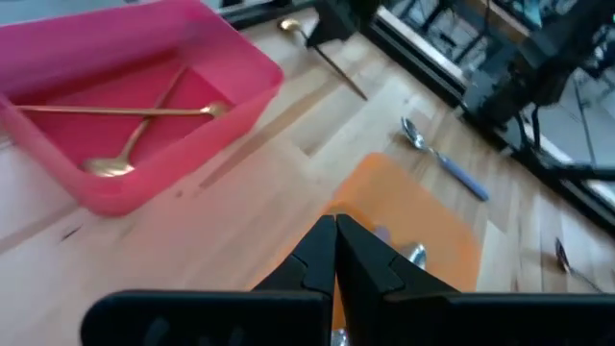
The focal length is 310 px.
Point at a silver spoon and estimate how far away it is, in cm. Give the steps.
Position in the image: (410, 133)
Edges: (402, 124), (486, 200)
Size in pixels = sqrt((486 - 402)**2 + (200 - 124)**2) = 113 px
True size ~ 15.7 cm
Depth = focal length * true size / size in pixels = 310 * 15.7 / 113 = 43.1 cm
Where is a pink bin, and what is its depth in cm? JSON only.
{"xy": [101, 58], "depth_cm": 25.1}
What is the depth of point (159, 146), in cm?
26.1
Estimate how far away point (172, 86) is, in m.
0.30
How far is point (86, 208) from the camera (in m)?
0.21
